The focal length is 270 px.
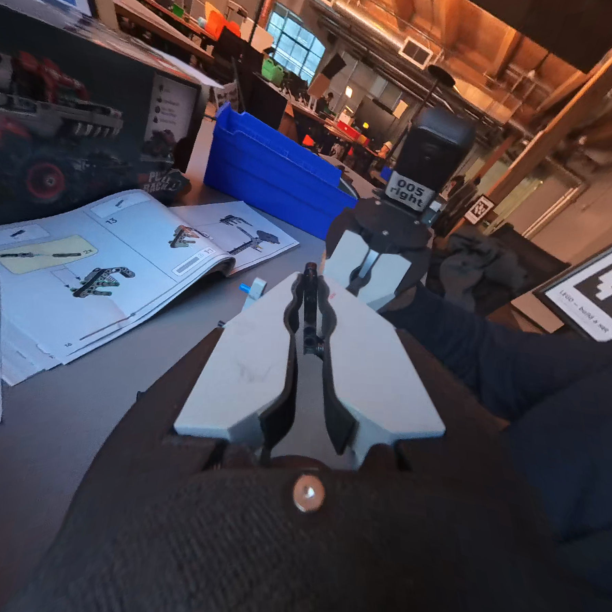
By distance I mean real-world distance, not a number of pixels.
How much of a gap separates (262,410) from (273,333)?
30mm

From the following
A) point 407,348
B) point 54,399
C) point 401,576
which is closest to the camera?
point 401,576

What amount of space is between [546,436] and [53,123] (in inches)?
19.03

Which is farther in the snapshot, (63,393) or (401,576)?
(63,393)

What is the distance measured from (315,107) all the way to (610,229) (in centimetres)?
487.3

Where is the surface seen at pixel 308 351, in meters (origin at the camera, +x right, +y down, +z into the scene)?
(0.002, 0.025, 0.155)

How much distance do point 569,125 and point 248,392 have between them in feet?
13.712

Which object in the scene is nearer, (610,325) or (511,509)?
(511,509)

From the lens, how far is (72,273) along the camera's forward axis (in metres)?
0.215

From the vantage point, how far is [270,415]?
2.70 inches

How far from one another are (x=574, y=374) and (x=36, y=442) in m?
0.464

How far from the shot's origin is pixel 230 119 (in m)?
0.559

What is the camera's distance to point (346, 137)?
438.7 cm

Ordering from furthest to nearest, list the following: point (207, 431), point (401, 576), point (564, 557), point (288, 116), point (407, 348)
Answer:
1. point (288, 116)
2. point (564, 557)
3. point (407, 348)
4. point (207, 431)
5. point (401, 576)

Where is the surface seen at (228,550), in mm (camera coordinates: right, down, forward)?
(-12, 38, 44)

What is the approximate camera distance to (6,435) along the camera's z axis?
138 mm

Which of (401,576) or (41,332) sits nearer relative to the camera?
(401,576)

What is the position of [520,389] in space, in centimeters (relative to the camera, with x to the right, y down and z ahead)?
(26.6, 10.2, 33.6)

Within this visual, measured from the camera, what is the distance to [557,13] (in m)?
2.469

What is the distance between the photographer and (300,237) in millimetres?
500

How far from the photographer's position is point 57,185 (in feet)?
0.748

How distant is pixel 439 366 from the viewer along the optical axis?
8.0 centimetres

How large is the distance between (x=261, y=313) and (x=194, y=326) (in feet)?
0.522
